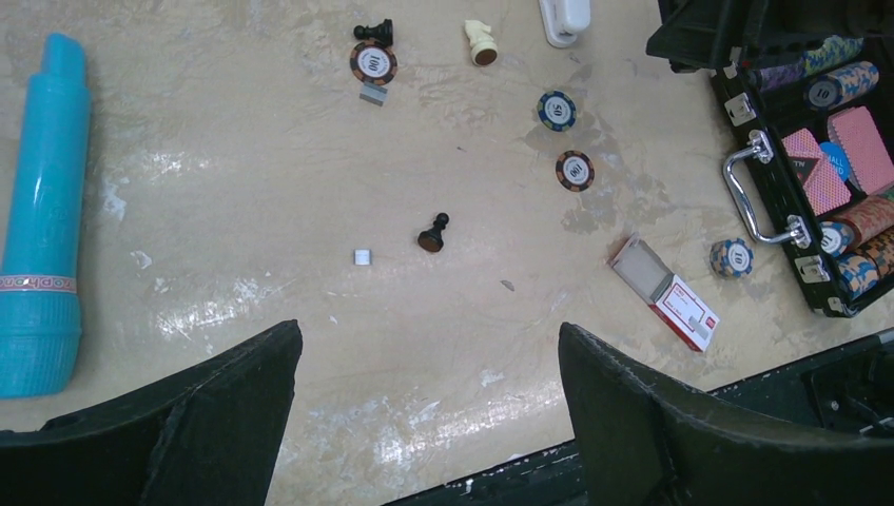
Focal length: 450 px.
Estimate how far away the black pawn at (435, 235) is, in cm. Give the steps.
Real span ≈ 2.9 cm
Opposite edges: (424, 248), (447, 223)
Apparent span = sqrt((447 - 424)^2 + (248 - 223)^2) = 34 px
Depth = focal length * real span / apparent span = 450 * 2.9 / 34 = 38.4 cm
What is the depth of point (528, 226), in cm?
40.3
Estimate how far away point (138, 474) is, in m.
0.070
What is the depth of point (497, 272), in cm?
38.8
